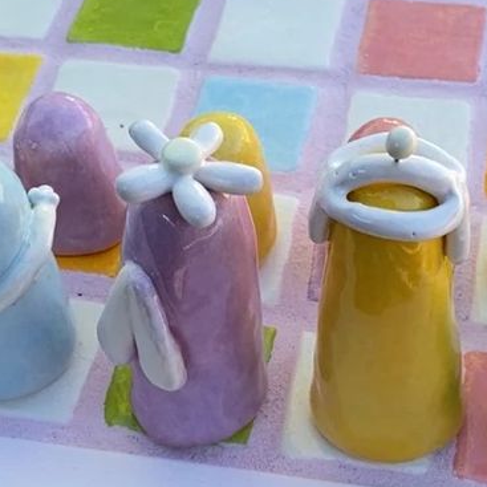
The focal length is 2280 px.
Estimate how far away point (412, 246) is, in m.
0.49
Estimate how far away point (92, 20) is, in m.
0.64
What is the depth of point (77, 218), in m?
0.56
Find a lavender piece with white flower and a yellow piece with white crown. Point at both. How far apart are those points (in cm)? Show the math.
Lavender piece with white flower: at (186, 291), depth ~ 49.4 cm
Yellow piece with white crown: at (389, 297), depth ~ 49.4 cm
Difference in the image plane ~ 4.4 cm
Depth difference = 49.4 - 49.4 = 0.0 cm
Straight-line distance = sqrt(difference in the image plane**2 + depth difference**2) = sqrt(4.4**2 + 0.0**2) = 4.4 cm
